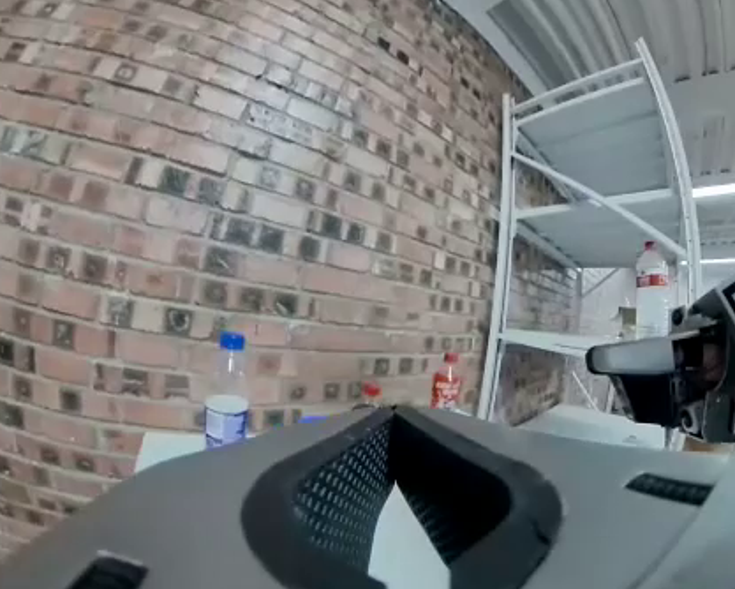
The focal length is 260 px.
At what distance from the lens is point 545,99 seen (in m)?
0.73

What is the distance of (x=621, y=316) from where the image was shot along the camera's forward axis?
90.5 centimetres

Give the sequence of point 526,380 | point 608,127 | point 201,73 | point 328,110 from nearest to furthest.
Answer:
point 201,73 → point 328,110 → point 608,127 → point 526,380

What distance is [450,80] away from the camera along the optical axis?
76.4cm

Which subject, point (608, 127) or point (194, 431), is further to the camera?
point (608, 127)

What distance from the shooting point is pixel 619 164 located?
87.5 cm

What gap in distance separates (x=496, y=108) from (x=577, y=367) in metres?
1.77

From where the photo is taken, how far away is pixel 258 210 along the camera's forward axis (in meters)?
0.50

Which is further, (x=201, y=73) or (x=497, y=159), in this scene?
(x=497, y=159)

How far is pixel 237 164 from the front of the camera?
474 mm

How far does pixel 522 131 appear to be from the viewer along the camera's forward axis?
0.91m

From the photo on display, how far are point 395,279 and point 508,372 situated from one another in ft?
2.32

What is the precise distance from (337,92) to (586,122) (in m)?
0.97

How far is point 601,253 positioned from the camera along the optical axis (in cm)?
101.3

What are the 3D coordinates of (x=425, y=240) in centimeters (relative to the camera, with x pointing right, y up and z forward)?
(16.4, 15.2, 73.4)

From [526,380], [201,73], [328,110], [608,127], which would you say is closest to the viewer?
[201,73]

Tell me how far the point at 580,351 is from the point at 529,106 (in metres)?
0.94

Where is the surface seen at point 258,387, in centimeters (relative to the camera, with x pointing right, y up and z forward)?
(-22.2, -18.9, 52.5)

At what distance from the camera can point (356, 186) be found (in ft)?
2.01

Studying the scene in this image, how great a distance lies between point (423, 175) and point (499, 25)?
1.66m

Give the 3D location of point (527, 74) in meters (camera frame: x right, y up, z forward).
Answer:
(0.935, 1.299, 1.104)

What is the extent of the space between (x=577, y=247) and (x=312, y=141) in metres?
1.24

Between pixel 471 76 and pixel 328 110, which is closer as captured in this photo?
pixel 328 110
